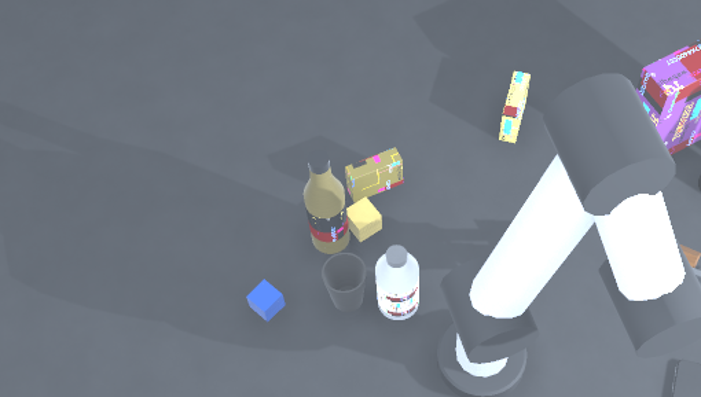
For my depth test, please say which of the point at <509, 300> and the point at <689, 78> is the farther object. the point at <689, 78>
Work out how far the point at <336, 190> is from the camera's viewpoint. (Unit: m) approx. 1.42 m
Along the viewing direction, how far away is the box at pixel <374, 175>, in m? approx. 1.55 m
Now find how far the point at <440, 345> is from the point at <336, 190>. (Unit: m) approx. 0.27 m
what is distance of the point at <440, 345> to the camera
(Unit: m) approx. 1.42 m
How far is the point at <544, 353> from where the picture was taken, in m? approx. 1.44 m
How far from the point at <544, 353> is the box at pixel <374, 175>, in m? approx. 0.38 m
